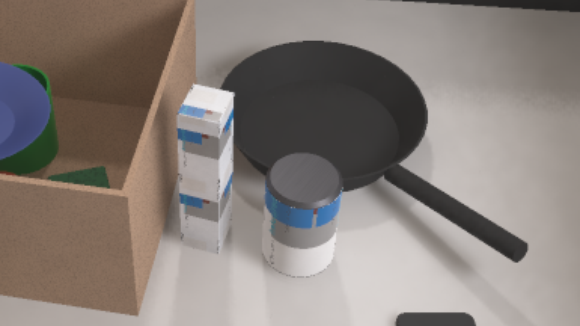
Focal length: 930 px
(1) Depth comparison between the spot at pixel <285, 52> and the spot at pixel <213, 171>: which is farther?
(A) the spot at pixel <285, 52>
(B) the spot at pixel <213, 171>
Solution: A
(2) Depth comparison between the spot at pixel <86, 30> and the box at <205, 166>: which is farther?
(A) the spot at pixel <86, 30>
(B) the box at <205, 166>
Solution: A
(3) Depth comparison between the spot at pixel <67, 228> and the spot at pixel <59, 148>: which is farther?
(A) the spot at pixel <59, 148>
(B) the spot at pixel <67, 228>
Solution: A
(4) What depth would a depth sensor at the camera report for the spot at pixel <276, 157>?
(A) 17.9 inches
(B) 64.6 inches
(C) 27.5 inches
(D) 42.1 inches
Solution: D
